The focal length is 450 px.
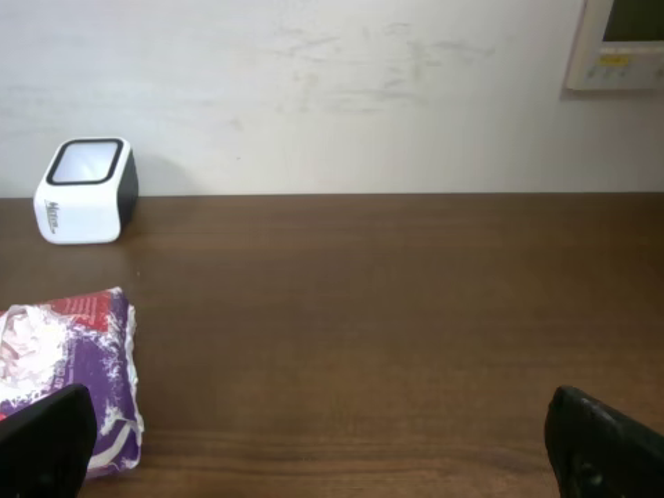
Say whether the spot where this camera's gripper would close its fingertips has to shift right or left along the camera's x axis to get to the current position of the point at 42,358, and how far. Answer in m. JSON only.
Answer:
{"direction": "left", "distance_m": 0.167}

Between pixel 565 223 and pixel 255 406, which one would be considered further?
pixel 565 223

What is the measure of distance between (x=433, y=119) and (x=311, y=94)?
163 mm

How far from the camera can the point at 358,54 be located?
21.59 inches

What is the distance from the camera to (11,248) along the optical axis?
1.604ft

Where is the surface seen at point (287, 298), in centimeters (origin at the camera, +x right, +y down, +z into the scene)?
(-4.2, 4.6, 41.9)

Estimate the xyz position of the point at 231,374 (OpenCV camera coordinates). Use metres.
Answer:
(-0.075, 0.093, 0.332)

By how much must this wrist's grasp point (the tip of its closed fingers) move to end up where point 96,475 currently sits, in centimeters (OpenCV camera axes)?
(-12.1, 8.6, 13.7)

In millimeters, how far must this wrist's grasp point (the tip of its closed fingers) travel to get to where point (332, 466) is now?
200

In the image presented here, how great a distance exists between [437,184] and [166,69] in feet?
1.27

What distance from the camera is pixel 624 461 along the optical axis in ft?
0.24

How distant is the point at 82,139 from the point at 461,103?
1.575ft

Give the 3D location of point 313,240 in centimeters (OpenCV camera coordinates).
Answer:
(-2.2, -1.0, 51.9)

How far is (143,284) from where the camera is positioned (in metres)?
0.43

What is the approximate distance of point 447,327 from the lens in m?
0.39

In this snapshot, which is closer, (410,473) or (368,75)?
(410,473)

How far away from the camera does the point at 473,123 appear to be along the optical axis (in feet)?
1.96

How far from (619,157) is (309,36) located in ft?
1.49

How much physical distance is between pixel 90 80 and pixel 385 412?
52.3 cm

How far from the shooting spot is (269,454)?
27.6cm

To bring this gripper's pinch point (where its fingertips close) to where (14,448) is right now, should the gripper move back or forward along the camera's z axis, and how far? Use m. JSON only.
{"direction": "back", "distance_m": 0.025}

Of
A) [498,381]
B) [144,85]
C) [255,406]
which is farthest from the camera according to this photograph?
[144,85]

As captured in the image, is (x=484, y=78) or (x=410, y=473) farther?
(x=484, y=78)

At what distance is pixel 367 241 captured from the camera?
1.699 ft

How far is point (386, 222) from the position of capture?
562 millimetres

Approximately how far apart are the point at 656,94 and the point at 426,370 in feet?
1.70

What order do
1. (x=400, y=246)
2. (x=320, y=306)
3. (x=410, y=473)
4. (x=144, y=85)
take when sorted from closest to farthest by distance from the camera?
(x=410, y=473), (x=320, y=306), (x=400, y=246), (x=144, y=85)
